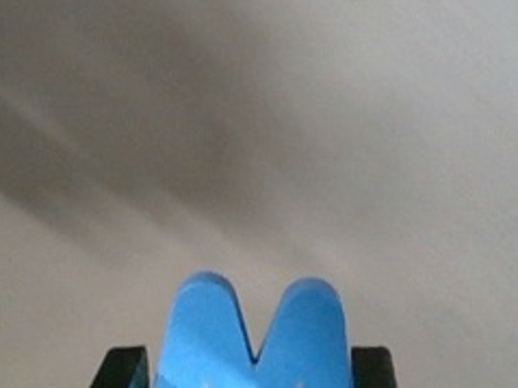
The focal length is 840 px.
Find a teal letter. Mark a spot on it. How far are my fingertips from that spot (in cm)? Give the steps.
Where the fingertips would meet: pixel (248, 386), depth ~ 16.4 cm
Teal letter: pixel (204, 358), depth ~ 15.0 cm
Ahead = object depth - fingertip depth = 15.0 - 16.4 = -1.4 cm
Right of the fingertips ~ -0.7 cm
Down from the fingertips ~ -1.0 cm
Straight-line distance = sqrt(ahead**2 + right**2 + down**2) = sqrt((-1.4)**2 + (-0.7)**2 + (-1.0)**2) = 1.9 cm
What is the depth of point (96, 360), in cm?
22.3
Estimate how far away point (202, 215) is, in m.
0.209
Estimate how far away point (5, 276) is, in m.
0.213
